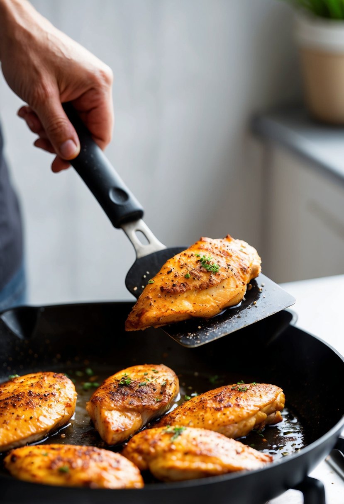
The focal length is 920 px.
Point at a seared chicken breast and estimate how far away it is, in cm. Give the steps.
Pixel: (191, 454)
Edge pixels: (124, 449), (271, 459)
Apparent size = √((271 − 124)² + (459 − 449)²) = 147 px
Real size ≈ 11.9 cm
Distance from the camera = focal length × real size ÷ apparent size = 920 × 11.9 ÷ 147 = 74.5 cm
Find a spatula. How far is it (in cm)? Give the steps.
Pixel: (158, 252)
Edge pixels: (63, 105), (241, 327)
Apparent size = √((241 − 63)² + (327 − 105)²) = 285 px
Real size ≈ 27.7 cm
Distance from the camera = focal length × real size ÷ apparent size = 920 × 27.7 ÷ 285 = 89.4 cm
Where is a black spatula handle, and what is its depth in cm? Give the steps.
Pixel: (102, 176)
Edge pixels: (63, 105), (128, 221)
Apparent size = √((128 − 63)² + (221 − 105)²) = 133 px
Real size ≈ 13.3 cm
Distance from the camera = focal length × real size ÷ apparent size = 920 × 13.3 ÷ 133 = 92.0 cm
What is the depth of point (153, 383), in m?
0.878
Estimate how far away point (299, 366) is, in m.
0.908
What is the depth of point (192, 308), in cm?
83.9
